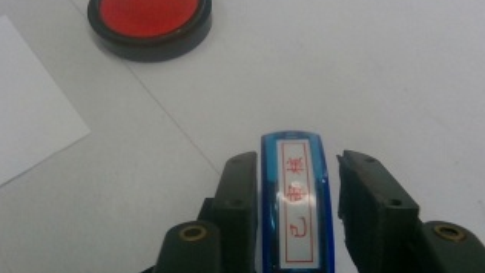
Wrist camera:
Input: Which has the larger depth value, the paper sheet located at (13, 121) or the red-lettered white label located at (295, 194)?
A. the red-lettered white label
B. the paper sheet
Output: B
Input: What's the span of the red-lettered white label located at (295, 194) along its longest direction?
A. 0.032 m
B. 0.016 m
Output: A
